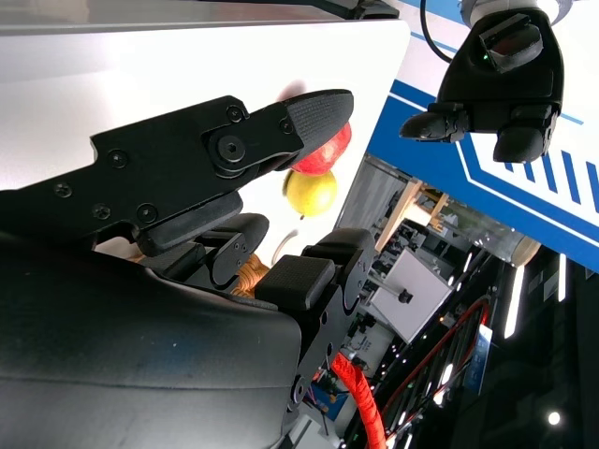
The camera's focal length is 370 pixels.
- Is the distance from the camera to pixel <161, 88> smaller than the distance from the camera to pixel <523, 377>? Yes or no?
= yes
- Does pixel <120, 120> sit beyond the 20 inches mark from the camera? Yes or no?
= no
- Depth reading at pixel <402, 359> in inches? Roughly is fine. Leave out the unit.
= 218
